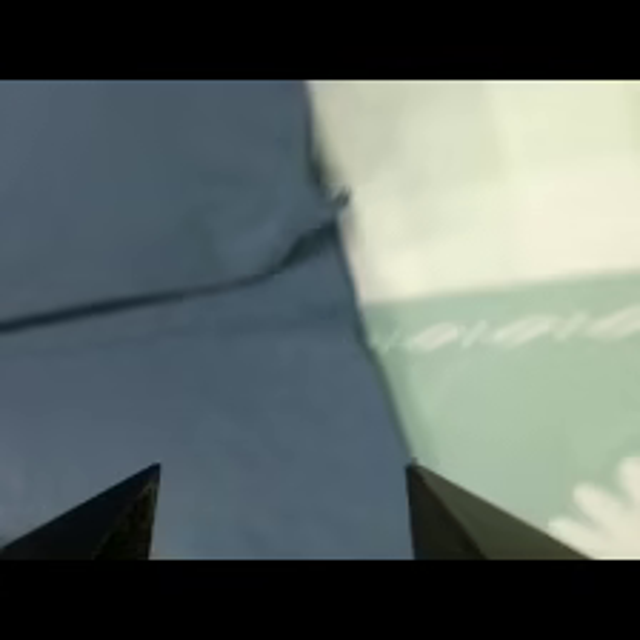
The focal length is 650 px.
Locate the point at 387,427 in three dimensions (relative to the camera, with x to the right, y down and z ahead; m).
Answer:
(0.050, 0.033, 0.301)

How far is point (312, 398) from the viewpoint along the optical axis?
31.4 centimetres

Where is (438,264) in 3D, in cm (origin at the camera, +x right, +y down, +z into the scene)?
(6.4, -3.6, 26.1)

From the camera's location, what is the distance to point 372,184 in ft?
0.854

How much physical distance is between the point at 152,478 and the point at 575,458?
0.175 meters

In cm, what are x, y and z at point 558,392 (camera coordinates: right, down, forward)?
(11.0, 1.5, 25.7)

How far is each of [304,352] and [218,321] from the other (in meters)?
0.047

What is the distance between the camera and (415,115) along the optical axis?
0.242 metres

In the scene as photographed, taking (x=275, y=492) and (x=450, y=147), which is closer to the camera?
(x=450, y=147)

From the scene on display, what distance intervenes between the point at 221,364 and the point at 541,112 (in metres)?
0.183

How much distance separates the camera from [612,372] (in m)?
0.244

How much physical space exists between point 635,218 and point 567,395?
0.071 meters

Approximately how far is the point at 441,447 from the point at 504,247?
0.311 ft

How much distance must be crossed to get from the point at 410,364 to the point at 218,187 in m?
0.115

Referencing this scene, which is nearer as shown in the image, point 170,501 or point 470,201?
point 470,201

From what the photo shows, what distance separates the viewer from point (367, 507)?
0.326 m

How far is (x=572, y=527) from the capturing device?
0.911 ft

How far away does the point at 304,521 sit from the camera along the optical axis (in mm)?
351

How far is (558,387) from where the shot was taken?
0.256m

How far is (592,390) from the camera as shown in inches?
9.83

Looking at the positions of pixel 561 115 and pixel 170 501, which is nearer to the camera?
pixel 561 115
